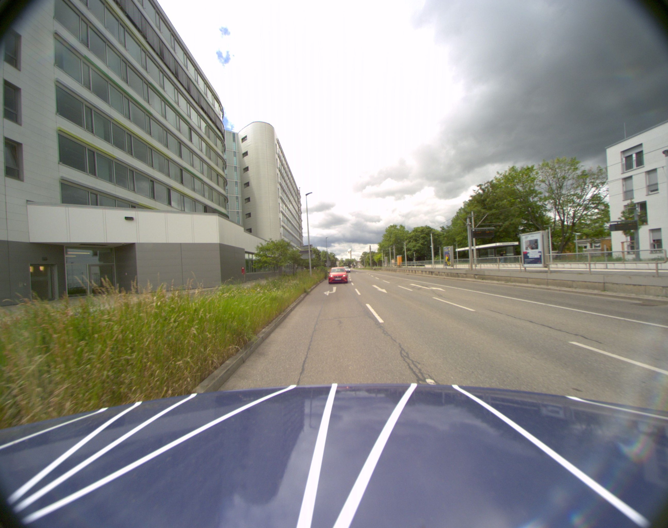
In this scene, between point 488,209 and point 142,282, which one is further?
point 488,209

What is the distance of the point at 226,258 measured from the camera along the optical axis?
20097 mm

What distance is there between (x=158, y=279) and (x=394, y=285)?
17.7m

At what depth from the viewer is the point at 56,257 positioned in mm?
15014

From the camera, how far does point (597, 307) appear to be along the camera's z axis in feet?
27.1

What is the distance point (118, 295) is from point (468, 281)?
87.8 feet

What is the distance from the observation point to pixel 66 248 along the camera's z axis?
15.7m

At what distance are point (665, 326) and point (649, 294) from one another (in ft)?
10.5

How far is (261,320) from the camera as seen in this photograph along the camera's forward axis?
17.8ft

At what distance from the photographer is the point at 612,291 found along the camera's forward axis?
8801 millimetres

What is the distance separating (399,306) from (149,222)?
17966mm

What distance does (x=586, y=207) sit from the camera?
121 ft

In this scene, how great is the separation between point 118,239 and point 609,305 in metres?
25.7

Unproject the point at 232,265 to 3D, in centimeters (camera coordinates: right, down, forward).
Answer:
(-926, -13, 2120)

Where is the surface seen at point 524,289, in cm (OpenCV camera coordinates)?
(1018, 122, 1264)

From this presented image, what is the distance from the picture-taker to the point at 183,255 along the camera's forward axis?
58.0 feet

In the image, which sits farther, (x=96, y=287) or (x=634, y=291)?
(x=96, y=287)

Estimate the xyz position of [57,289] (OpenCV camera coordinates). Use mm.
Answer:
(-17858, 1466, 15070)

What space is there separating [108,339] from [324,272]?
24.5m

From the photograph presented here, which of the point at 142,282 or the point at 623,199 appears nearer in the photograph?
the point at 142,282

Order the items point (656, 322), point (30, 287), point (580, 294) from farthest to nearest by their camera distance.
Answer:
point (30, 287) > point (580, 294) > point (656, 322)

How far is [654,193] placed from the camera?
2384 centimetres

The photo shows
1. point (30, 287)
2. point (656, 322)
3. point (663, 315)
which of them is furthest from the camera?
point (30, 287)
